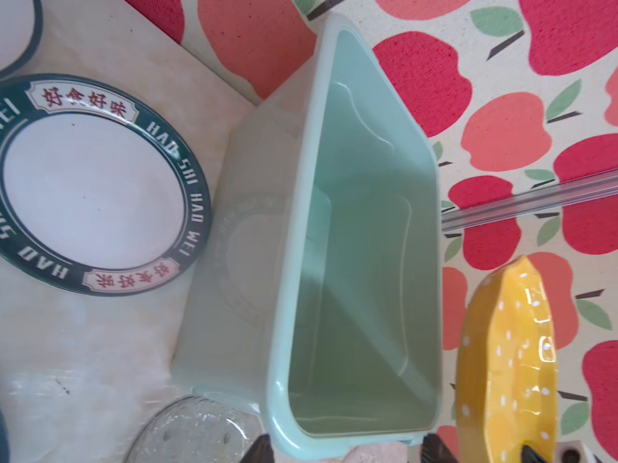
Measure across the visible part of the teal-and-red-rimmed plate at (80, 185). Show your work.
True size ~ 17.5 cm
Edge pixels: (27, 272), (132, 97)
Apparent size = sqrt((132 - 27)**2 + (272 - 97)**2) = 204 px
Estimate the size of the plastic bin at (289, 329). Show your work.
True size ~ 34.8 cm
Edge pixels: (288, 454), (382, 71)
Apparent size = sqrt((382 - 288)**2 + (454 - 71)**2) = 394 px
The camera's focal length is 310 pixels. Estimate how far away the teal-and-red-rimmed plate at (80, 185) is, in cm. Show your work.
Distance = focal length * true size / apparent size = 310 * 17.5 / 204 = 26.6 cm
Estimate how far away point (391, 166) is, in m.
0.448
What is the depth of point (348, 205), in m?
0.530
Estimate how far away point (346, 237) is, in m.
0.519
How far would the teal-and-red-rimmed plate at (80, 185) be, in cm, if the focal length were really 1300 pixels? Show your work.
Distance = focal length * true size / apparent size = 1300 * 17.5 / 204 = 111.5 cm
